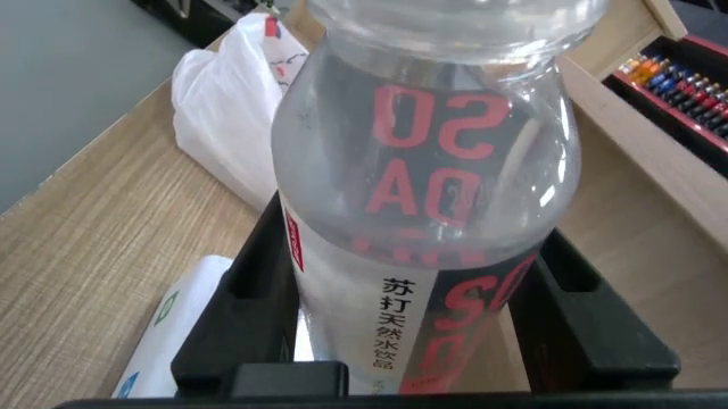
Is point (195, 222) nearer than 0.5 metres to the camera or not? Yes.
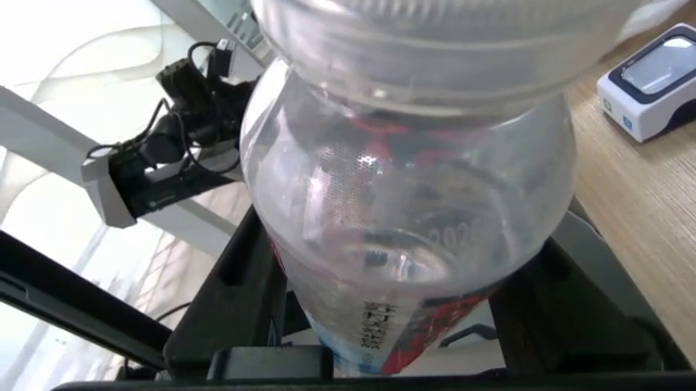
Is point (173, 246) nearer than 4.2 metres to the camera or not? Yes.
